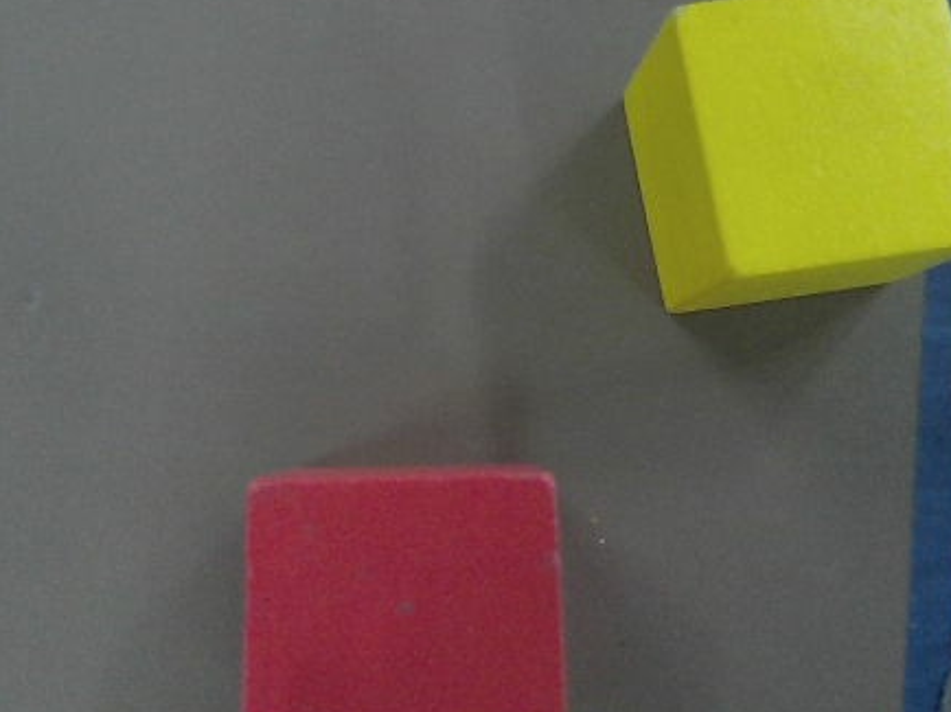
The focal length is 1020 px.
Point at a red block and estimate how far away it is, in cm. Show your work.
Position in the image: (402, 594)
Endpoints: (246, 602), (562, 602)
Size in the image = 562 - 246 = 316 px
True size ≈ 5.1 cm
Distance = focal length * true size / size in the image = 1020 * 5.1 / 316 = 16.5 cm
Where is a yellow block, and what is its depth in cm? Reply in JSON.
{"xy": [818, 136], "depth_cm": 17.8}
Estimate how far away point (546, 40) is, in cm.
22.8
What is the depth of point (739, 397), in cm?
21.1
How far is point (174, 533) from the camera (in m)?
0.211
